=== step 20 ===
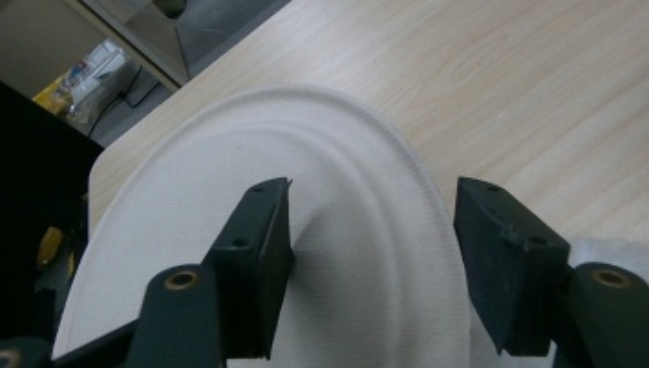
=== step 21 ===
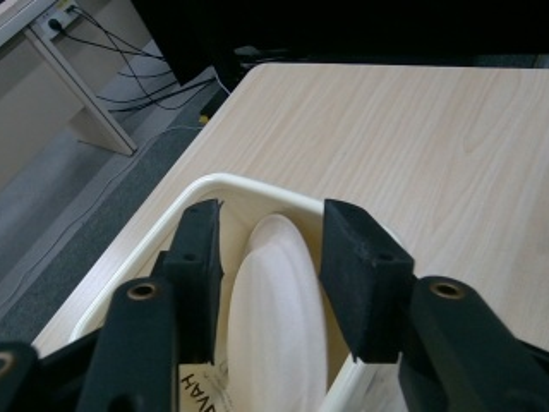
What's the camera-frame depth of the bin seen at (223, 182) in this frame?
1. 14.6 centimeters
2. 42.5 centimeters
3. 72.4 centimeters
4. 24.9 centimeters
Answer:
4.
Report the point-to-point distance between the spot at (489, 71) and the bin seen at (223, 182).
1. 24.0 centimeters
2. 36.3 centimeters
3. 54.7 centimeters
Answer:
2.
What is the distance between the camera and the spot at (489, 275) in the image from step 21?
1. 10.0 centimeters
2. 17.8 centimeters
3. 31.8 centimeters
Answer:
3.
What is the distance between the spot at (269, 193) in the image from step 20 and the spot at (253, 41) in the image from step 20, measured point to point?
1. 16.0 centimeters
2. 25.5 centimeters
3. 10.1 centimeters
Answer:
2.
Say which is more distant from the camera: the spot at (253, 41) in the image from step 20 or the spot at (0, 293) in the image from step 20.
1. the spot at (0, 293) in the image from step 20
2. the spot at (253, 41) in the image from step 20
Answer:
1.
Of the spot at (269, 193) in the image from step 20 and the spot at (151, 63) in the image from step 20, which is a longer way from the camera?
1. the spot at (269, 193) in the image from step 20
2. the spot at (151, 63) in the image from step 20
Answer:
2.
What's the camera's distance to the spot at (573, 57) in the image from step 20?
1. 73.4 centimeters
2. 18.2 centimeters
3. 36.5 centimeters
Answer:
2.
